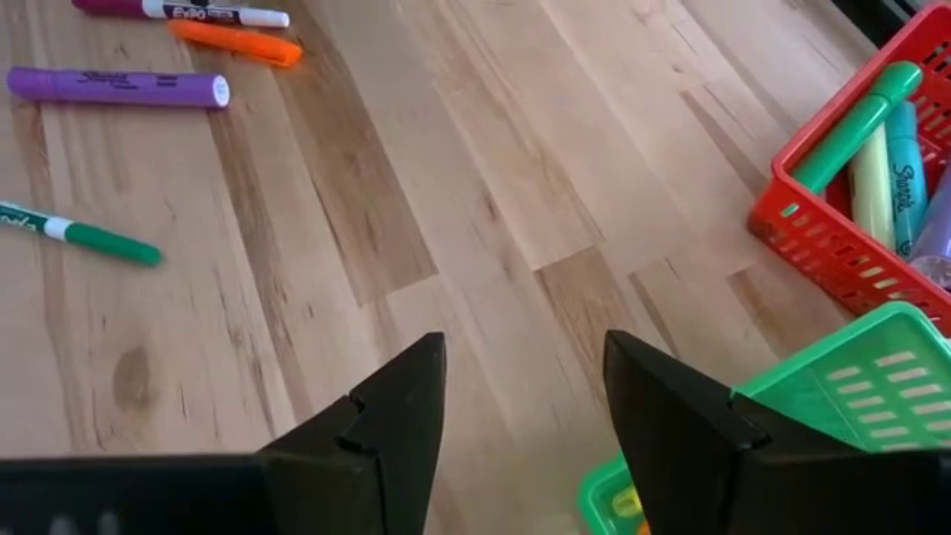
Question: Splitting the photo into two halves along a vertical line through the gripper, is the purple marker at pixel (37, 83) found in the left or right part?
Answer: left

Question: If the blue marker at pixel (910, 187) were pushed to the left in the image, would it end up nearer the photo's centre?
Answer: yes

Question: Reading the camera's view from left to right, is the gripper reached after the purple marker at pixel (37, 83)?
Answer: yes

Question: If the orange marker at pixel (269, 49) is struck on the side facing toward the blue marker at pixel (910, 187), which way does it get knocked from the camera's view, right or left?
Answer: left

